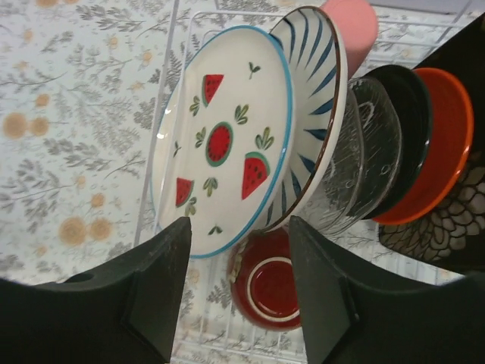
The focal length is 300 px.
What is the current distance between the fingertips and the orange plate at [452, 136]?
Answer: 18.9 cm
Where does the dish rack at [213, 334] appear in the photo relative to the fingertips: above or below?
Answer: below
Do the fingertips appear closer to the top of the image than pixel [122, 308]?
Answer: yes
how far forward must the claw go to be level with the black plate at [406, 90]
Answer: 13.7 cm
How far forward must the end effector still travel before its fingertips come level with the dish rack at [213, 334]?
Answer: 1.3 cm
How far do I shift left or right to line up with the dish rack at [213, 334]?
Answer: left: 3.5 cm
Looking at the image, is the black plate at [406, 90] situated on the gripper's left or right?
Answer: right
